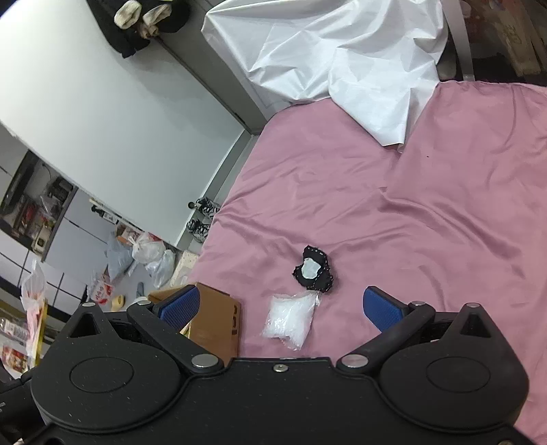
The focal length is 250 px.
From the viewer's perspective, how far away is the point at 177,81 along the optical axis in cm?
124.7

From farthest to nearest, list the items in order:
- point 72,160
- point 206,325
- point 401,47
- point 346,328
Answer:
point 72,160 → point 401,47 → point 206,325 → point 346,328

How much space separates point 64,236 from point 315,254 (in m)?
2.488

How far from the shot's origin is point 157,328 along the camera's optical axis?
0.228 feet

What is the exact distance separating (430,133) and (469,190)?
11.6cm

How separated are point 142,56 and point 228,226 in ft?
4.207

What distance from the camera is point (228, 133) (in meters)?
1.571

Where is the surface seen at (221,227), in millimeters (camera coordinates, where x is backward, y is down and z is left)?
(-521, 5, 123)

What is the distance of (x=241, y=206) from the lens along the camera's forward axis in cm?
51.4

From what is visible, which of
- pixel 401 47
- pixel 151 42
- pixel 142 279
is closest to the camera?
pixel 401 47

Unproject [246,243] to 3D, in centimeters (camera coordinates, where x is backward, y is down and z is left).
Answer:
(-44.6, 3.1, 5.9)

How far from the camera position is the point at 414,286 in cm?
24.1

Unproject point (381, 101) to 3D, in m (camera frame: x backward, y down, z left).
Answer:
(-0.397, -0.223, -0.181)

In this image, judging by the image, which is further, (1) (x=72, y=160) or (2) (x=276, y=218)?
(1) (x=72, y=160)

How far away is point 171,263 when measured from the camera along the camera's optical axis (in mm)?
1389

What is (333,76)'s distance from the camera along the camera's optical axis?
0.490 metres

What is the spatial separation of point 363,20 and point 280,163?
0.414m

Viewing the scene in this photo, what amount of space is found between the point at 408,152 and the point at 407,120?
5.5cm

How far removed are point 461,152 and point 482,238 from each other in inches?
5.22

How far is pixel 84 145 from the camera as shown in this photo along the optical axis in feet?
3.132

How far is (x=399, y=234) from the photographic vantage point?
0.284 m

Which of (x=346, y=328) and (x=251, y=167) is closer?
(x=346, y=328)

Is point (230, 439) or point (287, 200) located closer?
point (230, 439)
